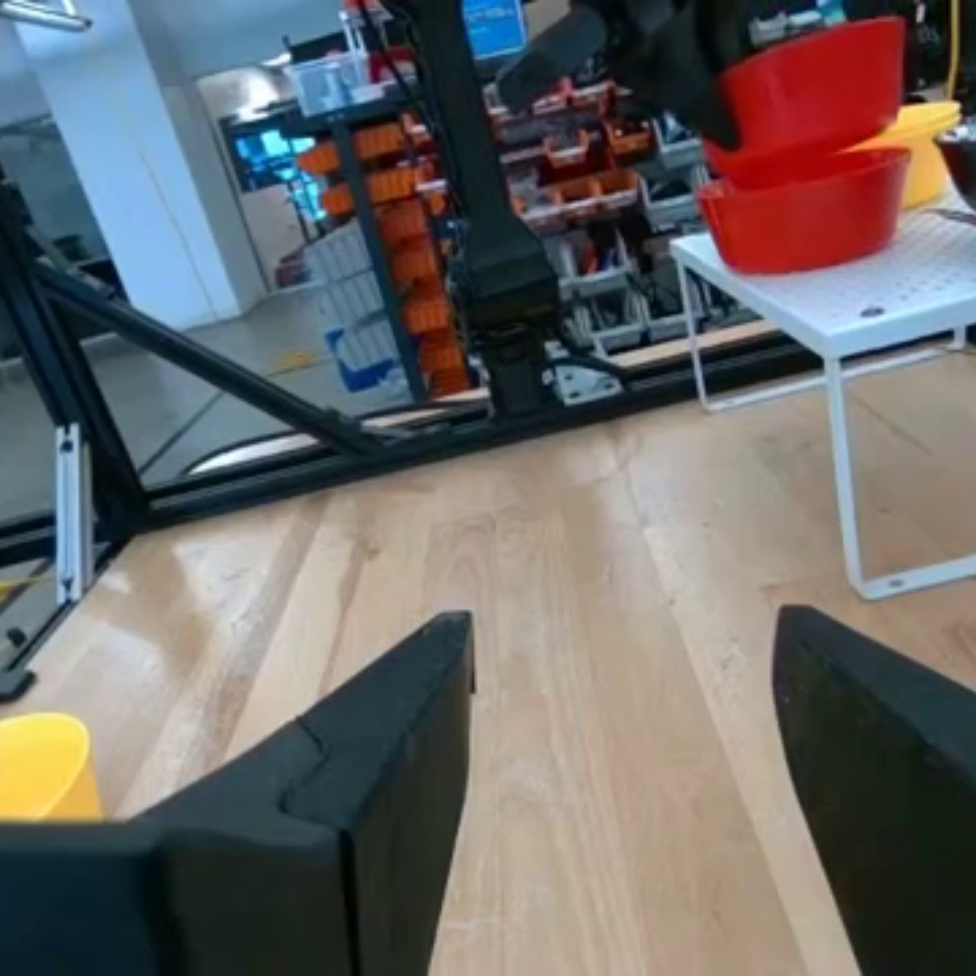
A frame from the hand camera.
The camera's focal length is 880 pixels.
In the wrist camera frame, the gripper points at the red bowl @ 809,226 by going up.
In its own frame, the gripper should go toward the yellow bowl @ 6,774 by 26.1 cm to the left and 21.5 cm down.
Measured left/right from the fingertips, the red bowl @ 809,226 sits 13.6 cm to the right.
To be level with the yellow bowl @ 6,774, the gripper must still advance 24.5 cm.
